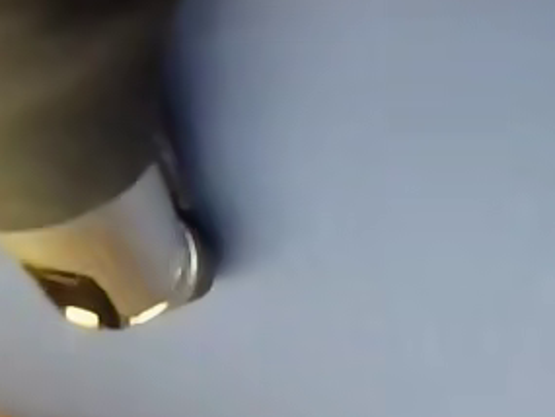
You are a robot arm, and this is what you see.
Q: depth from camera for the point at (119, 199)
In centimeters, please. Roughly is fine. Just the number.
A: 7
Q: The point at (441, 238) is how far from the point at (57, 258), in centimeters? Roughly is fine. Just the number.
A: 5
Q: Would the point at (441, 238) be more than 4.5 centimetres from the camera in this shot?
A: yes
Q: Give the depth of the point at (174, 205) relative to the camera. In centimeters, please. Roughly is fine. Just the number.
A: 8
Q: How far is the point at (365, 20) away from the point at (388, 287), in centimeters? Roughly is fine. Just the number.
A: 4
